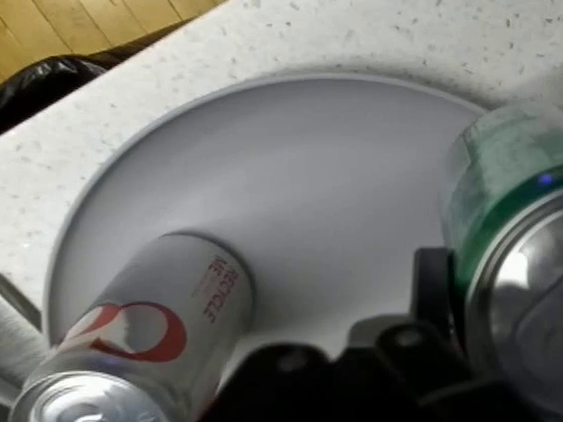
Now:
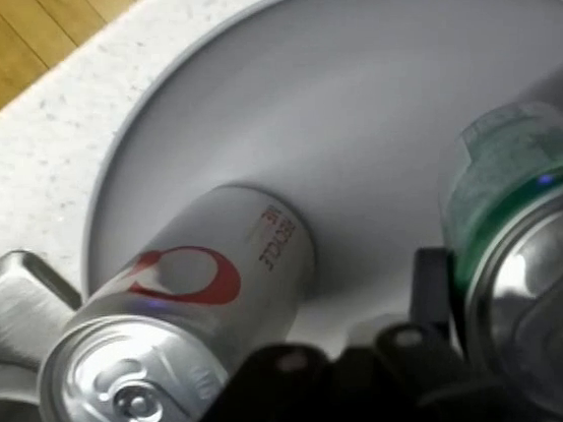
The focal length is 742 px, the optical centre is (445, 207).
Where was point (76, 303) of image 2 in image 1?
[35, 320]
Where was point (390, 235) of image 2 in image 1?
[321, 284]
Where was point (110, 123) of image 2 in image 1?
[79, 169]
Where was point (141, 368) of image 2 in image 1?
[98, 412]
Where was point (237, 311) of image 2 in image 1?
[181, 366]
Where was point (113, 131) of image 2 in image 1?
[81, 176]
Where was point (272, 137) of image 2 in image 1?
[224, 195]
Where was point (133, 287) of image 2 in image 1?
[92, 343]
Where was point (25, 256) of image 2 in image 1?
out of view
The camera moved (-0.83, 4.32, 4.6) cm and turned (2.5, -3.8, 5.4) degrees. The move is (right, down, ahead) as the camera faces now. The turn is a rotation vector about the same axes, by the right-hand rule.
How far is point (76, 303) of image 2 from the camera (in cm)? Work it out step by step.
Match in image 1: (35, 320)
Lens distortion: small
With the camera's turn undone = (35, 320) rotated by (-2.5, 3.8, -5.4) degrees = (107, 384)
Shift in y = 384 - 303 = 81 px
Pixels from centre = 384 - 207 = 177 px
Depth = (focal length · move down - pixels from centre · move ahead) / shift = (742 · 4.32 - 177 · 4.6) / 81 = (3205.44 - 814.2) / 81 = 2391.24 / 81 = 29.5 cm
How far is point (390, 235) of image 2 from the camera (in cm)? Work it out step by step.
Match in image 1: (321, 284)
Lens distortion: small
With the camera's turn undone = (321, 284) rotated by (-2.5, 3.8, -5.4) degrees = (380, 325)
Shift in y = 325 - 235 = 90 px
Pixels from centre = 325 - 207 = 118 px
Depth = (focal length · move down - pixels from centre · move ahead) / shift = (742 · 4.32 - 118 · 4.6) / 90 = (3205.44 - 542.8) / 90 = 2662.64 / 90 = 29.6 cm
